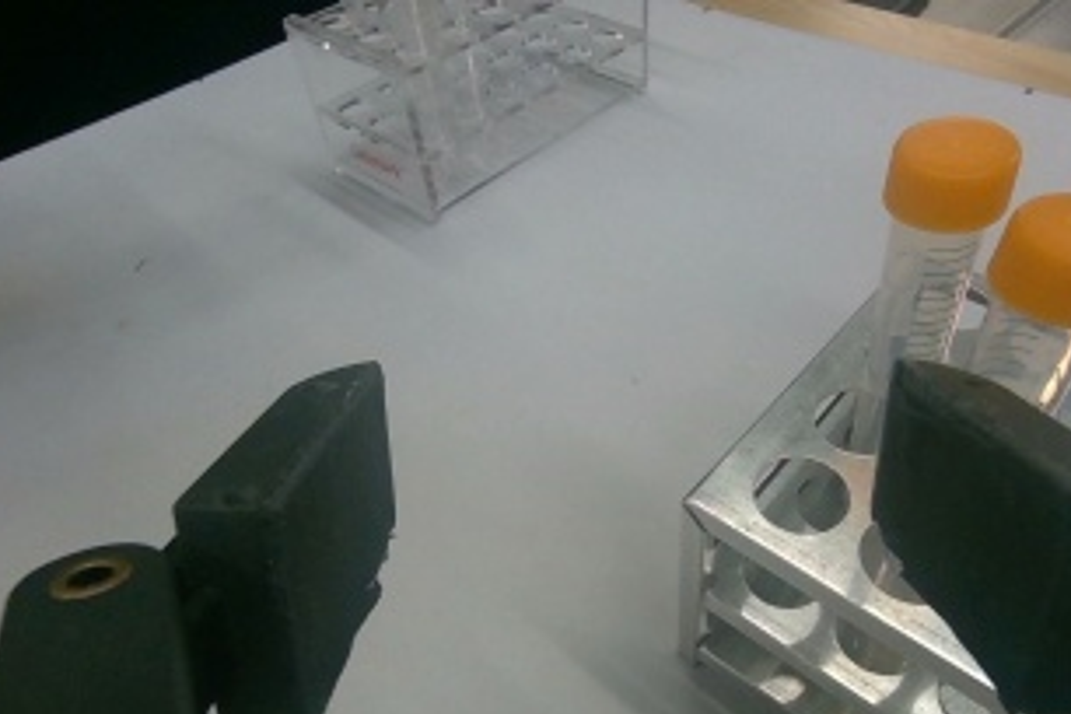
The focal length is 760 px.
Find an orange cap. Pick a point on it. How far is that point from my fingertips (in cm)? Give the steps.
Where the fingertips would meet: at (640, 478), depth ~ 11.2 cm
Orange cap: at (953, 159), depth ~ 12.9 cm
Forward = object depth - fingertip depth = 12.9 - 11.2 = 1.7 cm
Right of the fingertips ~ 5.5 cm
Down from the fingertips ~ -5.3 cm
Straight-line distance = sqrt(forward**2 + right**2 + down**2) = sqrt(1.7**2 + 5.5**2 + (-5.3)**2) = 7.8 cm
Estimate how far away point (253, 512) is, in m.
0.068
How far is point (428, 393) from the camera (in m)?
0.276
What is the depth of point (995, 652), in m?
0.081
